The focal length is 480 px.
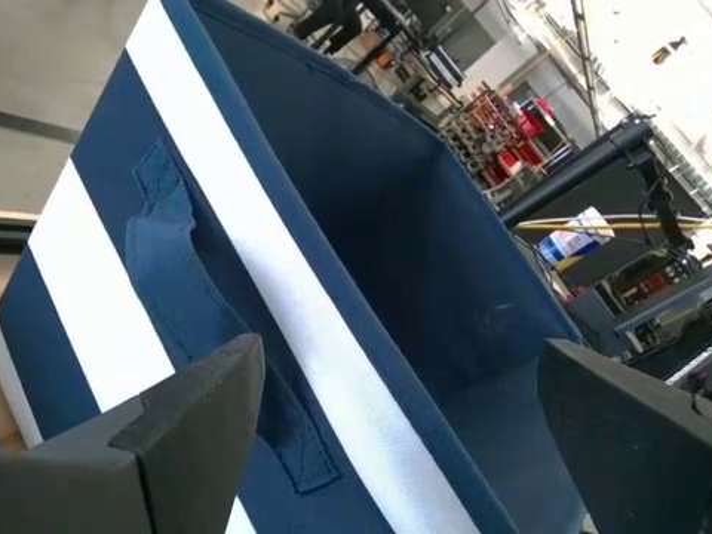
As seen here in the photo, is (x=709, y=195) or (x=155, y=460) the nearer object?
(x=155, y=460)

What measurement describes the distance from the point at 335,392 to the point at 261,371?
51 mm

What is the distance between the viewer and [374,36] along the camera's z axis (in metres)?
3.473

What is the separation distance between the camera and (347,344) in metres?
0.148

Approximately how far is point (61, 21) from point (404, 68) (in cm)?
240.4

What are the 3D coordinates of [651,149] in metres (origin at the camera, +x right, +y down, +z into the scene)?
(0.755, -0.301, 1.217)

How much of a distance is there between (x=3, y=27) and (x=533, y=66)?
11.902 ft

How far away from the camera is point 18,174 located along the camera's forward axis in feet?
4.947

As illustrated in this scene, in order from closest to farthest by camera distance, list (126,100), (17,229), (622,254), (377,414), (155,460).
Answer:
(155,460)
(377,414)
(126,100)
(17,229)
(622,254)

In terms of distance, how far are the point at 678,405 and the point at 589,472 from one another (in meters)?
0.022

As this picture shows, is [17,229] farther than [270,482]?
Yes

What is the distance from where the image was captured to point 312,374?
15.3 centimetres

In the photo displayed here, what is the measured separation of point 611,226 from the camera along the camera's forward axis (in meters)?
1.417

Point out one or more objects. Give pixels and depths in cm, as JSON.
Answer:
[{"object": "bin", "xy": [322, 297], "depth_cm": 15.2}]

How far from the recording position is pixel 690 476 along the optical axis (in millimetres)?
63

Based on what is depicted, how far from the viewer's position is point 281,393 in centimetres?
15.9

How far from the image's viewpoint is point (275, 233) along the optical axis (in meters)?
0.158

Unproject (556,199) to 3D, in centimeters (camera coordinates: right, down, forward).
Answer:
(58.8, -19.7, 140.4)
